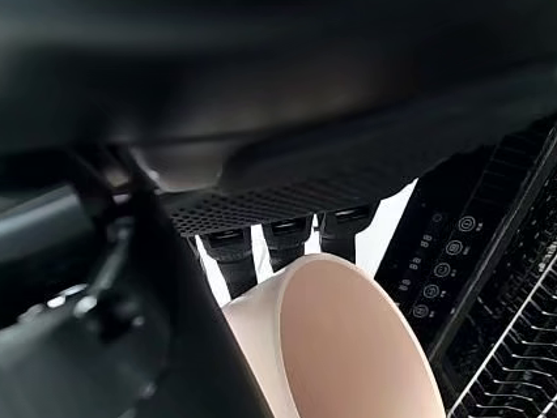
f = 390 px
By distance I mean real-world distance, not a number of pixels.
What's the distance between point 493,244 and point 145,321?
439 millimetres
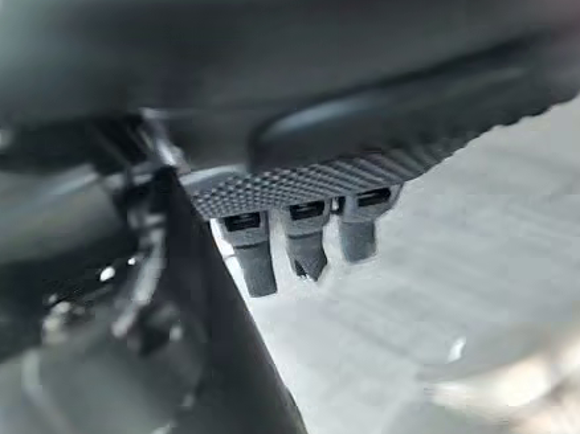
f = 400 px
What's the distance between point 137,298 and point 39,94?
29 millimetres
